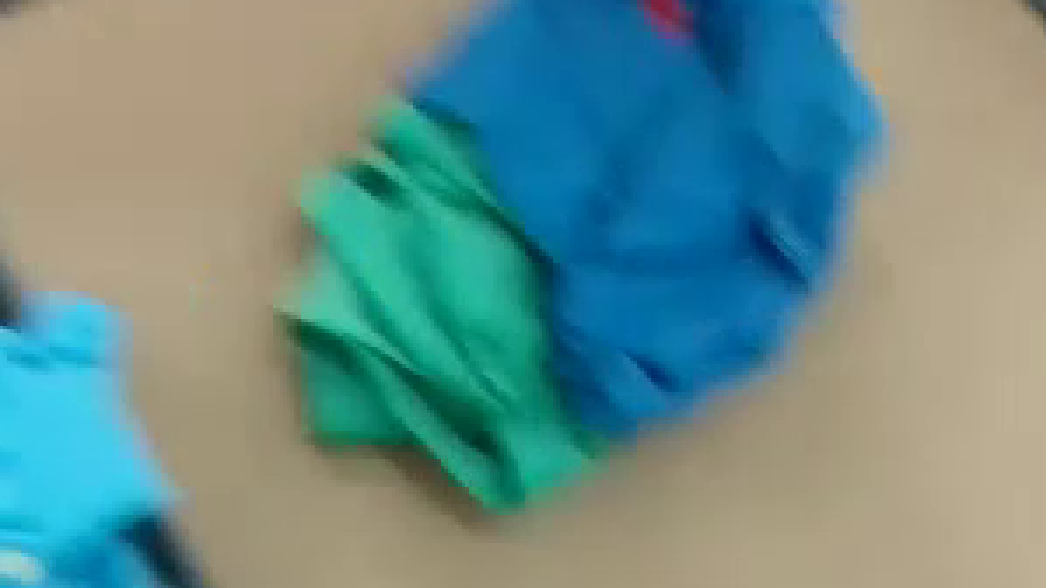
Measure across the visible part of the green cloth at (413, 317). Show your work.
Actual size ≈ 16.2 cm
Edge pixels: (354, 158), (482, 503)
Size in the image = √((482 − 354)² + (503 − 158)²) = 368 px
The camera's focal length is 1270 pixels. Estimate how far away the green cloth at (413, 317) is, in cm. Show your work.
Distance = focal length × actual size ÷ size in the image = 1270 × 16.2 ÷ 368 = 55.9 cm
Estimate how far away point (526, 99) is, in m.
0.536
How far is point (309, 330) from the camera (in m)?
0.547
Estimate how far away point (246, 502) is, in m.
0.558
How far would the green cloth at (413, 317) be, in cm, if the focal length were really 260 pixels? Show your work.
Distance = focal length × actual size ÷ size in the image = 260 × 16.2 ÷ 368 = 11.4 cm
